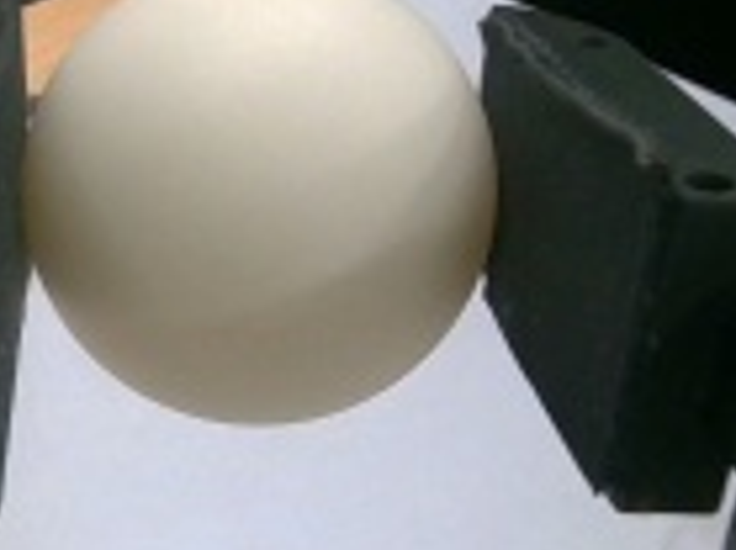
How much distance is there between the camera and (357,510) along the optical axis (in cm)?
37.2

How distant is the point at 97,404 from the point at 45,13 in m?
0.297

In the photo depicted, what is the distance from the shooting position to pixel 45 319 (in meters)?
0.405

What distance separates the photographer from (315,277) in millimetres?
103

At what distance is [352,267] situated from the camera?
0.104 m

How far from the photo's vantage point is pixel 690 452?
9.5cm

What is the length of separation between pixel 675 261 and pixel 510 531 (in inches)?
11.94

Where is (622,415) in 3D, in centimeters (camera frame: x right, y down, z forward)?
(1.9, 1.1, 9.2)

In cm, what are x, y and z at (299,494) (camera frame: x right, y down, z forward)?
(-2.3, 7.0, 37.2)

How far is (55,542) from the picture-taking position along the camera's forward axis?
1.116ft

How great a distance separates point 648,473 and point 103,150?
0.053m

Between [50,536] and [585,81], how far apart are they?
0.283 metres

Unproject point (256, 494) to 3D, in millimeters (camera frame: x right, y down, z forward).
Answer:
(-36, 69, 369)

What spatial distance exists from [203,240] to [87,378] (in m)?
0.304

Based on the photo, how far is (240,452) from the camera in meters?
0.379

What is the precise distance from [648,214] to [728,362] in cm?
1.3

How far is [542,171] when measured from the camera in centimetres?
10.4

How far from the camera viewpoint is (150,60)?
0.103m
